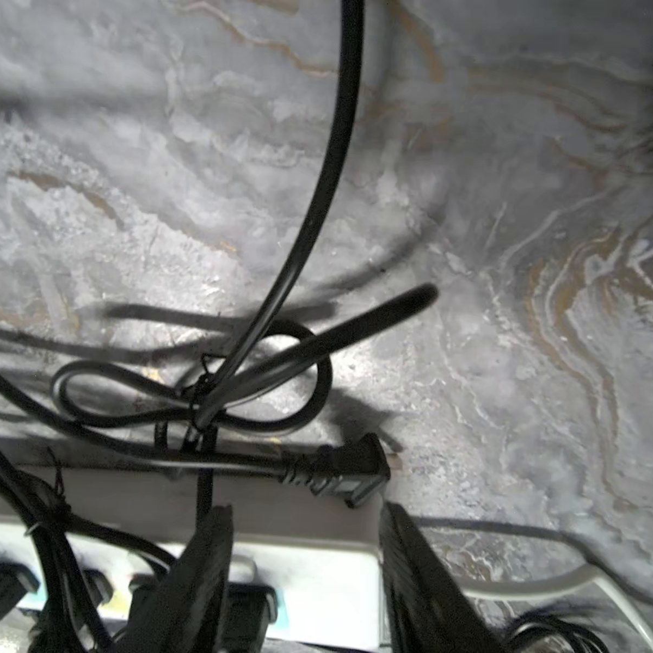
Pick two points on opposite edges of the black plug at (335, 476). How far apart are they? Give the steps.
Real span ≈ 2.0 cm
Edges: (326, 446), (342, 497)
Span in the image = √((342 − 326)² + (497 − 446)²) = 53 px
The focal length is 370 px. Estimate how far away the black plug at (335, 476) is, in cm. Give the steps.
Distance = focal length × real span / span in the image = 370 × 2.0 / 53 = 14.0 cm
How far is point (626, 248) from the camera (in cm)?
10.5
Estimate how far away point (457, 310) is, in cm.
12.0
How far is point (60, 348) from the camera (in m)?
0.15
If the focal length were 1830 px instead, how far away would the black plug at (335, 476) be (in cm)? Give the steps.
Distance = focal length × real span / span in the image = 1830 × 2.0 / 53 = 69.1 cm
